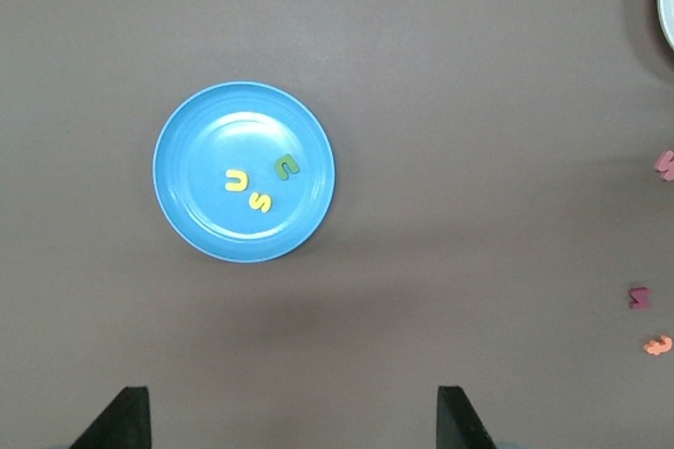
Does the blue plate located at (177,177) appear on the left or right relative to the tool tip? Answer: Left.
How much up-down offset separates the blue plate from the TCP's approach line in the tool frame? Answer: Up by 3 inches.
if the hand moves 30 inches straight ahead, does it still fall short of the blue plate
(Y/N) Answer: N.
